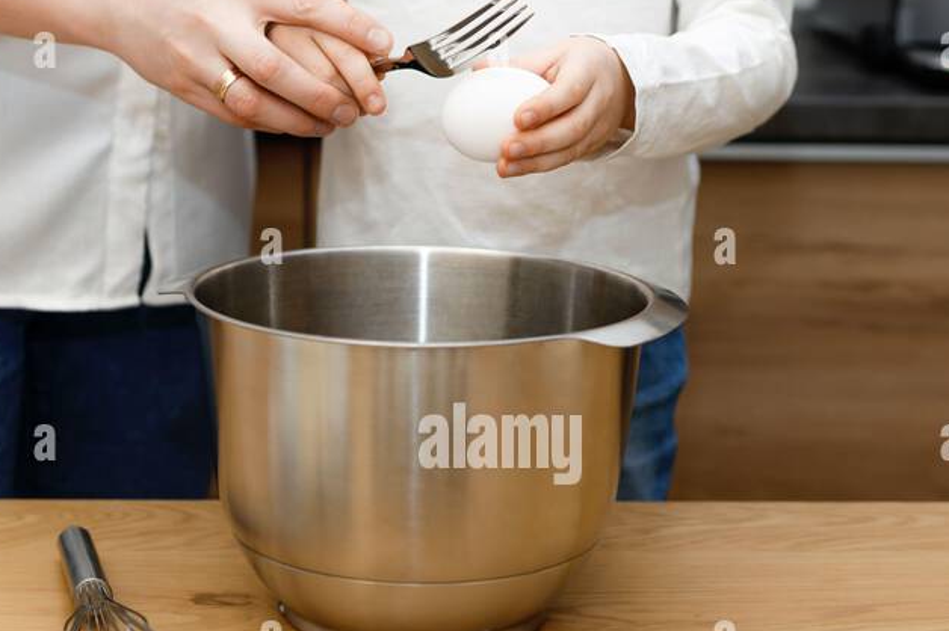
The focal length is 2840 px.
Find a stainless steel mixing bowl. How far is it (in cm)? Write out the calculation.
Location: (420, 430)
Edges: (224, 486), (679, 325)
Span in pixels = √((679 - 224)² + (486 - 325)²) = 483 px
Real span ≈ 19.4 cm
Depth = focal length · real span / span in pixels = 2840 · 19.4 / 483 = 114.1 cm
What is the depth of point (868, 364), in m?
2.170
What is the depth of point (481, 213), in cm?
155.2
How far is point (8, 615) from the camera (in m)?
1.214
